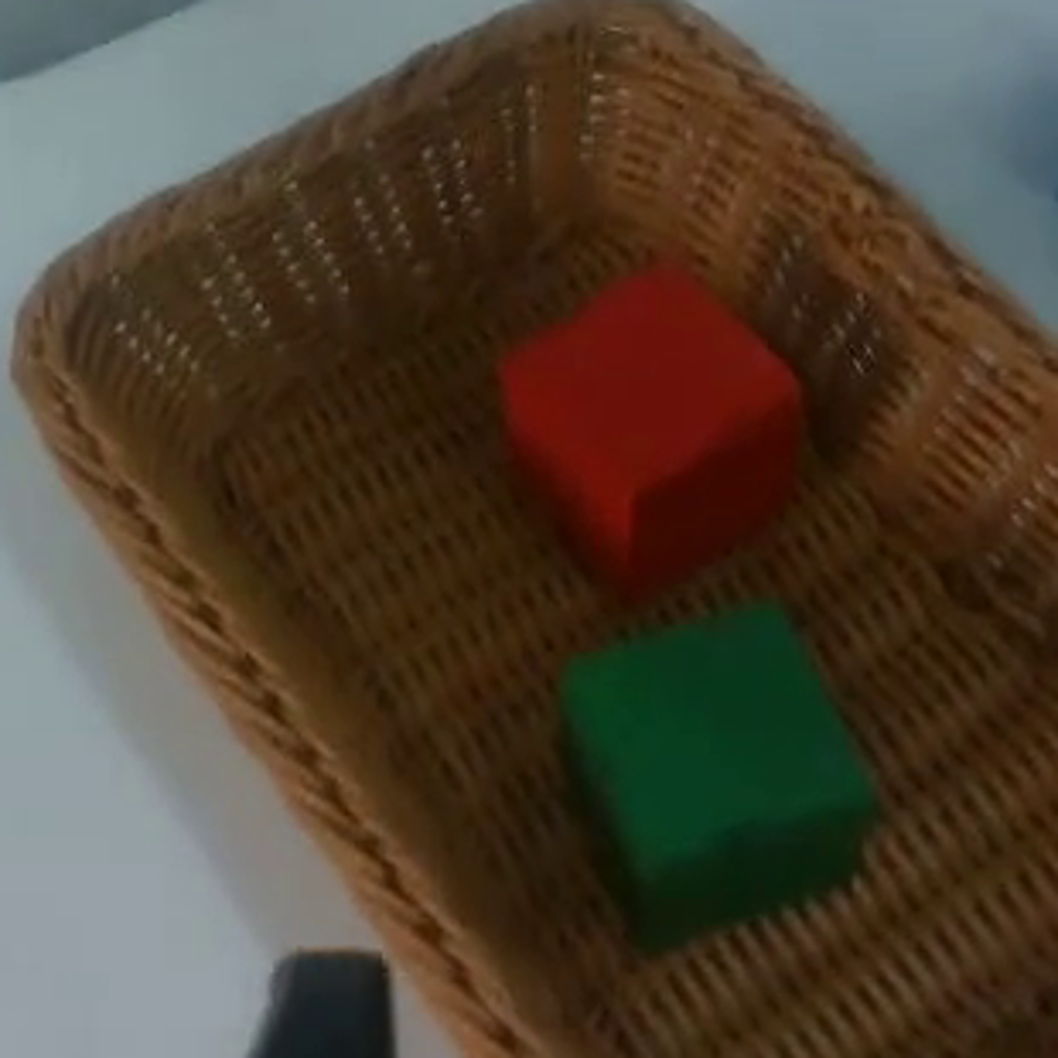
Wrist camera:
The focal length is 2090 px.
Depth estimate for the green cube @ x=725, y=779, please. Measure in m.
About 0.414 m.
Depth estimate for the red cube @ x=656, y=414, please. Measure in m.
About 0.461 m.
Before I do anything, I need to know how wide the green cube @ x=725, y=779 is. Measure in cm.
roughly 5.2 cm
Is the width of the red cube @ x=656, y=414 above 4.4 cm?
yes
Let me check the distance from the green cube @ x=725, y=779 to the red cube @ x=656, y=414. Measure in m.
About 0.088 m apart.
